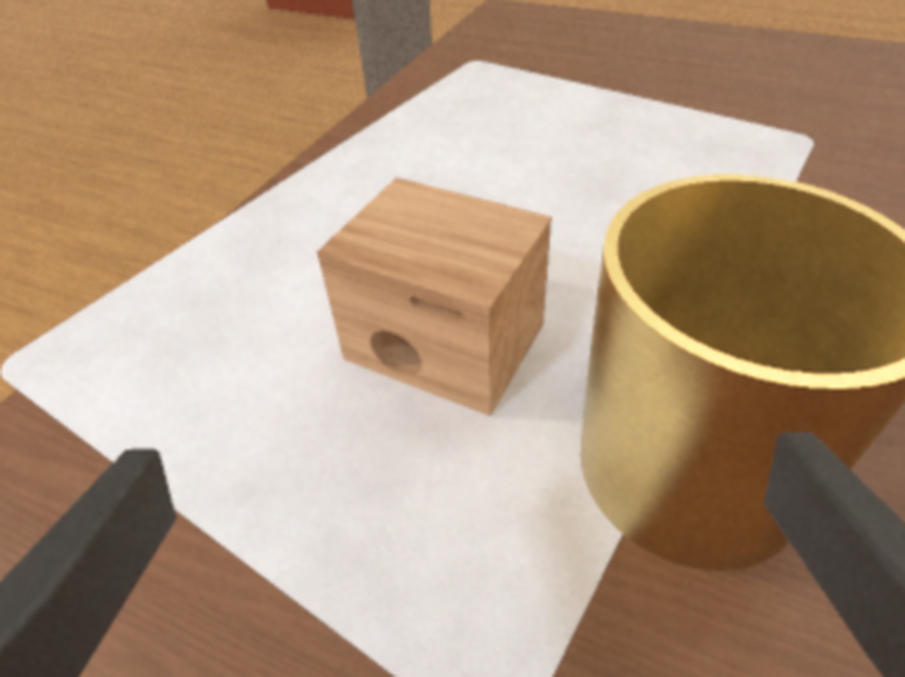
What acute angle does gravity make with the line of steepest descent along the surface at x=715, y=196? 1 deg
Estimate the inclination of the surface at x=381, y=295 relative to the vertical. 0 deg
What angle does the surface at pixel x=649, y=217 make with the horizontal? 89 deg
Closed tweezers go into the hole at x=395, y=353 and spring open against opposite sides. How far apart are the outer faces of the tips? 26mm
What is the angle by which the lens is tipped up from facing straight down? 44 deg
